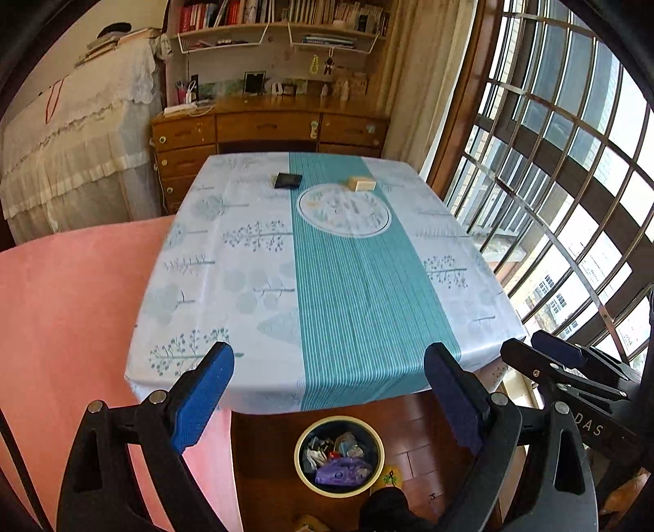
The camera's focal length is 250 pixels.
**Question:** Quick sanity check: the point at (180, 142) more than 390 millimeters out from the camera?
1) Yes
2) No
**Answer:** 1

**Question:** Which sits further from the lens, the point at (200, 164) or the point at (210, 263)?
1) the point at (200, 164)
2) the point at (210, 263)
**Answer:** 1

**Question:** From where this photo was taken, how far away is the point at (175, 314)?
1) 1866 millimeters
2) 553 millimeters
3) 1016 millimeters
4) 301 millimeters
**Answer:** 4

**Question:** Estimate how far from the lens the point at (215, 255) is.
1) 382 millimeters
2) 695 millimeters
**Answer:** 1

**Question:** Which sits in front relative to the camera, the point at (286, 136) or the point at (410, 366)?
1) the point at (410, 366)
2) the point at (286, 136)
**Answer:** 1

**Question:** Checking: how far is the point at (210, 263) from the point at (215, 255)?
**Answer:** 19 millimeters

